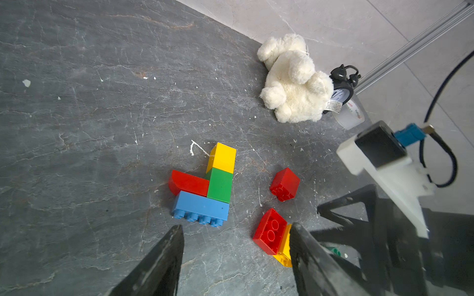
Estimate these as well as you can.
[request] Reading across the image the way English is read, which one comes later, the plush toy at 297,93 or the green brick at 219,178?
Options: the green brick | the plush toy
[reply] the plush toy
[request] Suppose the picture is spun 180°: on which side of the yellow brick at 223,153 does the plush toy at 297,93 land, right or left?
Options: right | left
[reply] left
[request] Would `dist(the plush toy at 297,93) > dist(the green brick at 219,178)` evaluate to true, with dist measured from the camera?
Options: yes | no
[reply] yes
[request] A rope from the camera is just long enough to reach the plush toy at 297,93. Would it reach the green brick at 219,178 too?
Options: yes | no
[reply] yes
